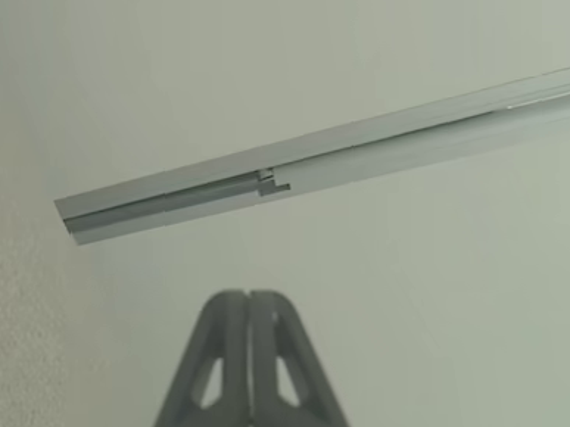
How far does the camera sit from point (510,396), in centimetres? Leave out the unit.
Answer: 100.6
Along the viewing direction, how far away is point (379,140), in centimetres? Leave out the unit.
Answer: 79.2
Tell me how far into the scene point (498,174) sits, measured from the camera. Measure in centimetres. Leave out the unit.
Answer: 82.7
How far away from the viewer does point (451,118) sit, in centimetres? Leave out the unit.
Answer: 78.9
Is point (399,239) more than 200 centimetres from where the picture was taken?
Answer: Nope.
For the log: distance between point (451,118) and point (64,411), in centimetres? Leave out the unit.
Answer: 56.0
